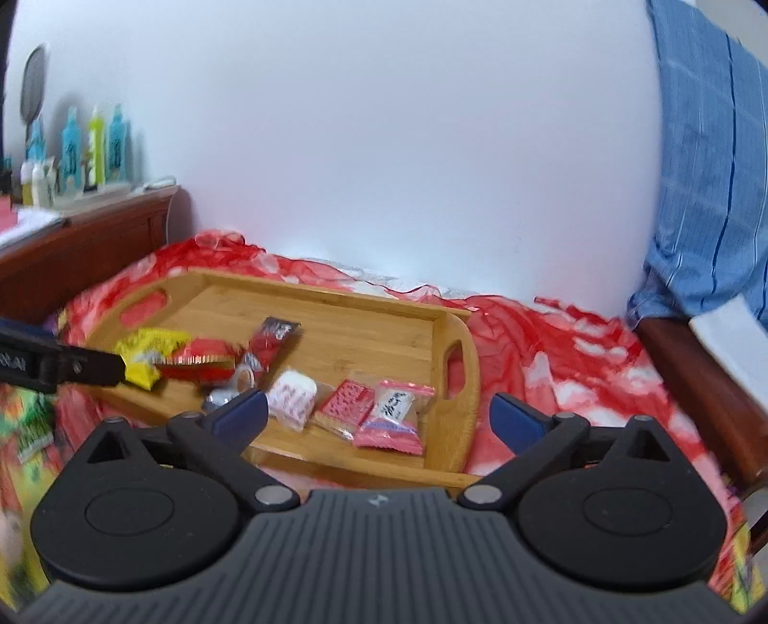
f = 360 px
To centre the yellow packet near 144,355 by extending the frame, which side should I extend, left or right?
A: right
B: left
B
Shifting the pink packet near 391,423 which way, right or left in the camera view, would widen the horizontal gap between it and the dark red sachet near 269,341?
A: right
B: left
A
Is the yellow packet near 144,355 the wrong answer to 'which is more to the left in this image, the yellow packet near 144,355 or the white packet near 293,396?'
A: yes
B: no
B
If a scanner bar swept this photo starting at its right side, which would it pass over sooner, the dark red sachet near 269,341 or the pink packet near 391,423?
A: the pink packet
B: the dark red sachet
A
